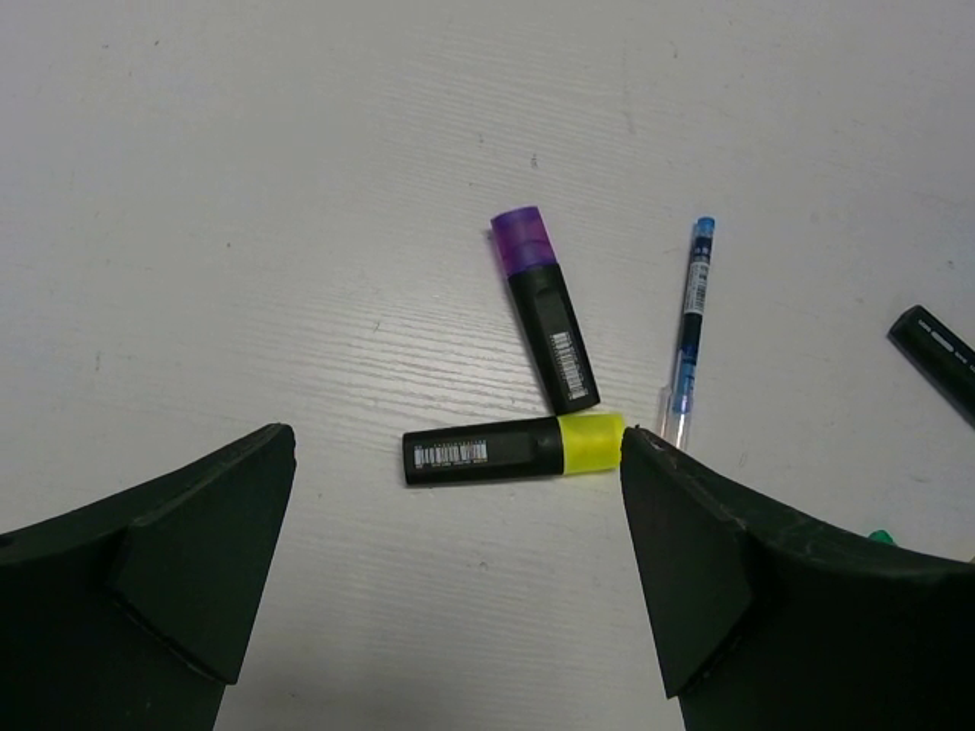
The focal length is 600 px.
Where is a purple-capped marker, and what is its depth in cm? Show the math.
Pixel: (529, 262)
Edges: (513, 210), (577, 410)
Size in the image = sqrt((577 - 513)^2 + (410 - 210)^2) = 210 px
Actual size: about 10.4 cm
Depth = focal length * actual size / size in the image = 600 * 10.4 / 210 = 29.7 cm
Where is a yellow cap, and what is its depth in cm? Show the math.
Pixel: (590, 437)
Edges: (590, 414), (593, 471)
Size in the image = sqrt((593 - 590)^2 + (471 - 414)^2) = 57 px
Actual size: about 2.6 cm
Depth = focal length * actual size / size in the image = 600 * 2.6 / 57 = 27.4 cm
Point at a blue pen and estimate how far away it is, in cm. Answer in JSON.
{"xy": [678, 395], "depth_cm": 29.9}
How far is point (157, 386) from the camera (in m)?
0.270
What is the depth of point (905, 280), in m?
0.341
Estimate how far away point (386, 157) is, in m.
0.310
